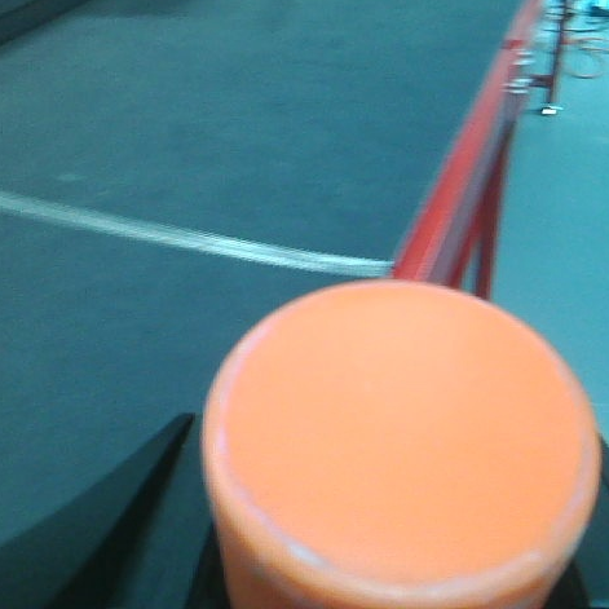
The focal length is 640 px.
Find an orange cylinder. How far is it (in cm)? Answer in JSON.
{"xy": [398, 416], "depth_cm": 8.0}
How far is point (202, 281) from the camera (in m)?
0.607
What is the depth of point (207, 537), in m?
0.085
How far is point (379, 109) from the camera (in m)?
0.857
